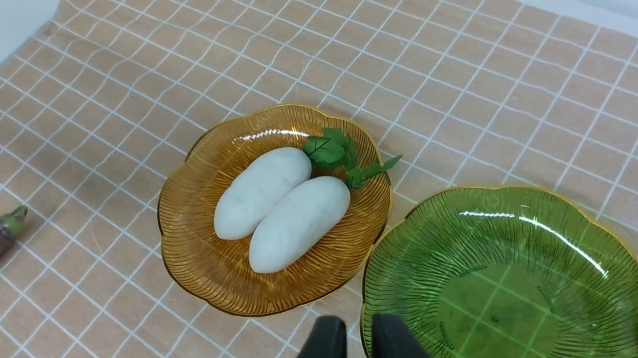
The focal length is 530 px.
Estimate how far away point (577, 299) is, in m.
0.482
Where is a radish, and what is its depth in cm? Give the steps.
Pixel: (280, 168)
Endpoints: (215, 232), (300, 150)
Apparent size = √((300 − 215)² + (232 − 150)²) = 118 px
Physical size ≈ 12.0 cm
Depth = focal length × physical size / apparent size = 530 × 12.0 / 118 = 53.9 cm
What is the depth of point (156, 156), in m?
0.619
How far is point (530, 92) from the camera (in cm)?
60.1
